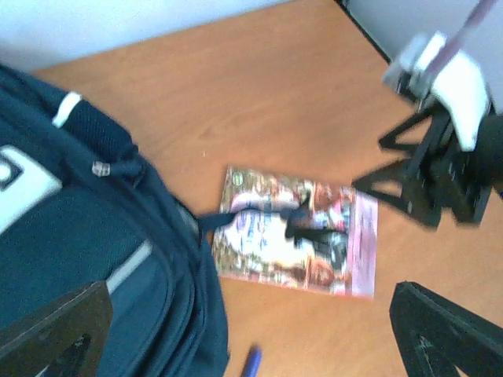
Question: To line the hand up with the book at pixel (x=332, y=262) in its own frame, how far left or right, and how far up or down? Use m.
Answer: It's 0.099 m right and 0.164 m down.

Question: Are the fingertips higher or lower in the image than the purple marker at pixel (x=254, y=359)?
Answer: The fingertips are higher in the image.

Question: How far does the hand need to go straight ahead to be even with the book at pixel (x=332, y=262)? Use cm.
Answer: Around 22.8 cm forward.

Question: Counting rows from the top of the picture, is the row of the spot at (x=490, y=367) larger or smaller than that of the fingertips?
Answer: The row number is larger for the spot at (x=490, y=367).

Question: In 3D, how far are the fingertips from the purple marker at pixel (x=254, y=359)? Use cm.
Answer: 26.3 cm from the fingertips.

